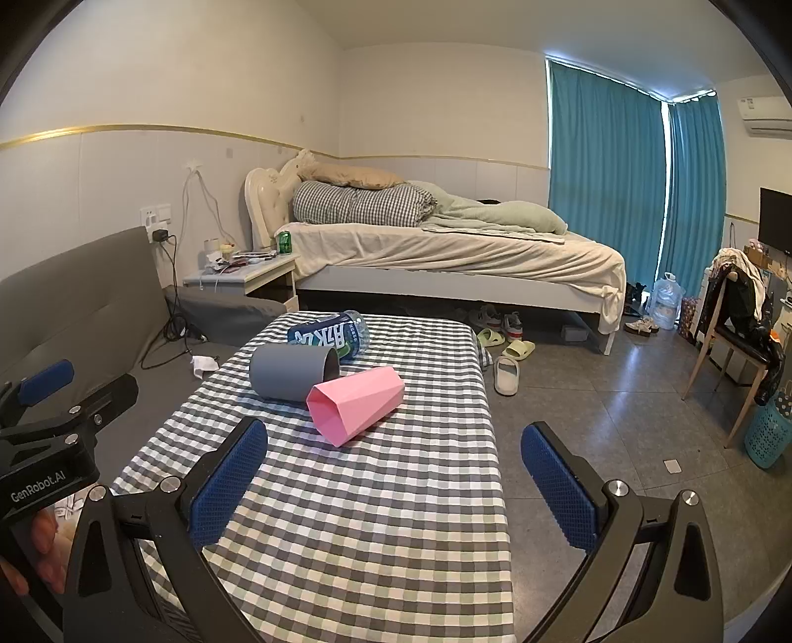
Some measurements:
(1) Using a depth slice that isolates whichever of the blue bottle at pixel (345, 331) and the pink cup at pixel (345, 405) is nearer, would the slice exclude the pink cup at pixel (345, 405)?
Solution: No.
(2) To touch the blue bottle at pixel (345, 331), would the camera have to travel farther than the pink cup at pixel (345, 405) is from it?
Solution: Yes.
